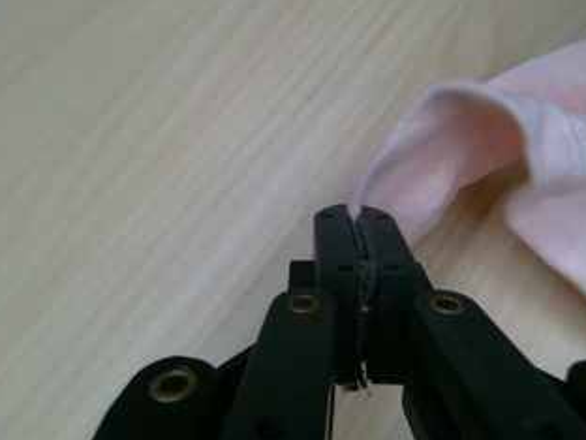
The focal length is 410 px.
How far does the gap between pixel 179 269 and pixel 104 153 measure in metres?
0.06

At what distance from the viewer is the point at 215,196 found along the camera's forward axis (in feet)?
0.50

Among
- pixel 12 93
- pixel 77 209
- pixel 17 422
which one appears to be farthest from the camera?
pixel 12 93

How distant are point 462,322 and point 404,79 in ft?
0.41

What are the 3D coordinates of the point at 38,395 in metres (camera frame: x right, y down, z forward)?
(-0.080, 0.055, 0.132)

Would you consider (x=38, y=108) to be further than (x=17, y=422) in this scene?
Yes

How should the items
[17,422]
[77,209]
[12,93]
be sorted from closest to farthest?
[17,422]
[77,209]
[12,93]

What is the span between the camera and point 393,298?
76 millimetres

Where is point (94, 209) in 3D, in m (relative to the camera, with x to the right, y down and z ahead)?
(-0.073, -0.004, 0.154)

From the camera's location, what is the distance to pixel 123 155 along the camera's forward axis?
0.531 ft

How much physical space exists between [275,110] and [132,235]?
0.07m

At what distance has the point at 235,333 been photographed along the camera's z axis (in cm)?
13.2

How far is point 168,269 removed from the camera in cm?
14.3

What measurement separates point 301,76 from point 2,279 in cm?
13.4

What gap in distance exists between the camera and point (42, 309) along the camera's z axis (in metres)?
0.14

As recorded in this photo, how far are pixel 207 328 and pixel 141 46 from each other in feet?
0.42

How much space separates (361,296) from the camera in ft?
0.26

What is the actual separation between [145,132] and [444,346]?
14.3 cm

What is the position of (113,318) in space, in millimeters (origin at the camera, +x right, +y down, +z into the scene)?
(-59, 33, 138)

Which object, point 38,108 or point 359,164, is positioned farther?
point 38,108

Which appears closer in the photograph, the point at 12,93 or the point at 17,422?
the point at 17,422

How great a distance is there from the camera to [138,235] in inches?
5.85

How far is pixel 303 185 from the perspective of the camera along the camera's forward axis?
0.15m
